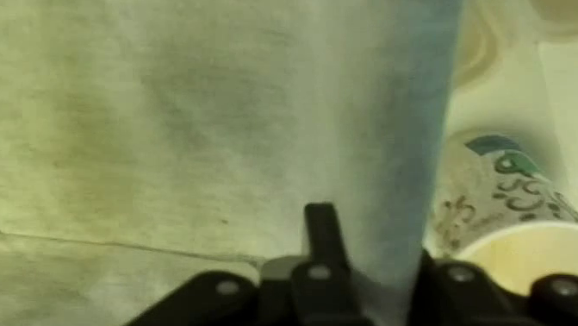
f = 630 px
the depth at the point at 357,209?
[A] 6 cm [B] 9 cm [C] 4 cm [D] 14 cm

[D] 14 cm

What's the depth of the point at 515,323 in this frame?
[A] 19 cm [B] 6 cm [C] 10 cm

[C] 10 cm

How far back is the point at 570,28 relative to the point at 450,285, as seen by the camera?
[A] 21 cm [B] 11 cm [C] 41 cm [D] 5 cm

[A] 21 cm

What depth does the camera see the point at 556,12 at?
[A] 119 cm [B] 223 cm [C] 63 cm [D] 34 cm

[D] 34 cm

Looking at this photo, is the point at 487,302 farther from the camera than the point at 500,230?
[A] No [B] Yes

[A] No

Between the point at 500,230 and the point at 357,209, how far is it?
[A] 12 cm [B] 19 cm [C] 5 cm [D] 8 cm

[B] 19 cm

